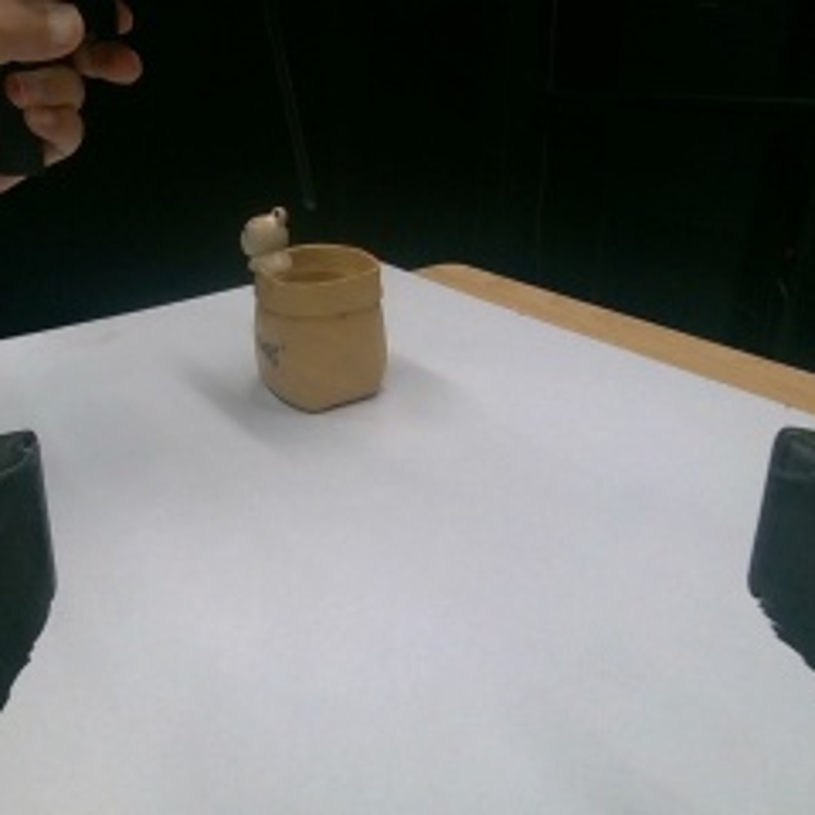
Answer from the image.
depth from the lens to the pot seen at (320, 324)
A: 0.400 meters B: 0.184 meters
A: 0.400 meters
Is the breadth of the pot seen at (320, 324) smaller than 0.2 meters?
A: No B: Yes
B: Yes
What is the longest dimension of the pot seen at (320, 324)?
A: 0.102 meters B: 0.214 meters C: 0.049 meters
A: 0.102 meters
